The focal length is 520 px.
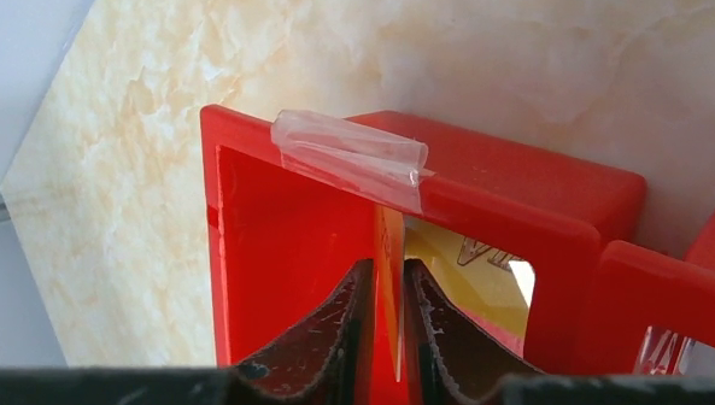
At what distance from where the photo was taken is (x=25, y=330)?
2.415 ft

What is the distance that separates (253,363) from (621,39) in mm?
133

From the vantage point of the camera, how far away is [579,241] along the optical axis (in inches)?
3.45

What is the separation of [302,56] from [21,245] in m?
0.691

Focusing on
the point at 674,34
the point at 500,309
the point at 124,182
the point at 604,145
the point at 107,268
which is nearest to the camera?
the point at 674,34

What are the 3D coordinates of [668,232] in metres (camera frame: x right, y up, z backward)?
(0.093, -0.009, -0.147)

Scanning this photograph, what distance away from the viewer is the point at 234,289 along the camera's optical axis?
17.9cm

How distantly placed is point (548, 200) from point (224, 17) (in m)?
0.216

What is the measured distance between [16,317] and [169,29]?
597 millimetres

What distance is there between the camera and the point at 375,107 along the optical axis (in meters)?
0.217

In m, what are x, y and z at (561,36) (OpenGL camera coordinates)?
(0.063, 0.051, -0.156)

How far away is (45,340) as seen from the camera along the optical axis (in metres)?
0.745

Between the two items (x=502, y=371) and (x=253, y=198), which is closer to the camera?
(x=502, y=371)

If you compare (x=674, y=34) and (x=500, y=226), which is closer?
(x=500, y=226)

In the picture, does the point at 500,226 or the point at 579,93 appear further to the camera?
the point at 579,93

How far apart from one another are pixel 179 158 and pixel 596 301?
308mm

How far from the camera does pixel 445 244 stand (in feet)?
0.614

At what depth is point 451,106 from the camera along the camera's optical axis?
191 mm

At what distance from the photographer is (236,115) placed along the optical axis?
0.150 metres

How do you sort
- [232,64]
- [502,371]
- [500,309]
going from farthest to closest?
[232,64], [500,309], [502,371]

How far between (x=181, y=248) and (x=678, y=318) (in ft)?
1.145

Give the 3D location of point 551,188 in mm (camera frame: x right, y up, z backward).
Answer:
(49, 3, -128)

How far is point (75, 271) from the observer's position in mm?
571
